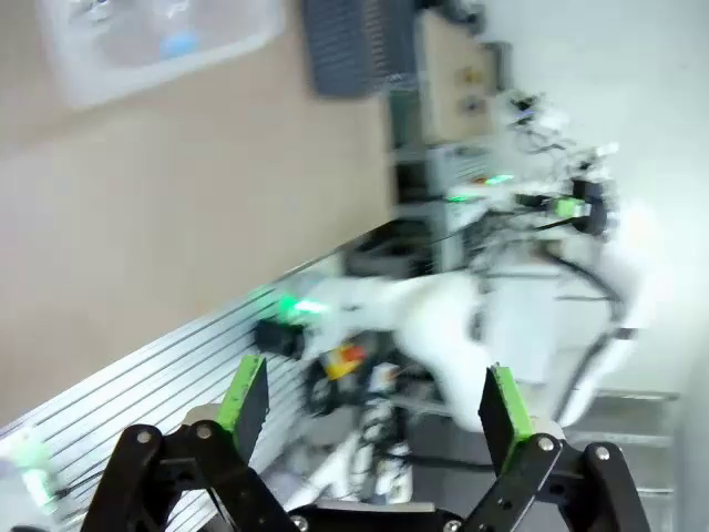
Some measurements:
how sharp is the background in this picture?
quite blurry, like motion blur
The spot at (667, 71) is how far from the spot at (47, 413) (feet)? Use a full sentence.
The real-world distance between the spot at (47, 413) and the spot at (667, 71) is approximately 11.7 ft.
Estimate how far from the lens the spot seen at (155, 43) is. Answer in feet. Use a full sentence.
The spot seen at (155, 43) lies at roughly 1.4 ft from the camera.
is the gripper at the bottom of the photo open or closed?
it's open, with a wide gap between its two fingers.
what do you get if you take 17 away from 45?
45 minus 17 is 28.
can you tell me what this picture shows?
it's a view past a black gripper with green finger pads, looking at a blurry workspace with a white robot arm, a tan surface, a ribbed metallic surface and lots of cables.
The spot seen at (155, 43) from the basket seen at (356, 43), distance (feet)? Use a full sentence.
distance from the spot seen at (155, 43) to the basket seen at (356, 43) is roughly 1.4 ft
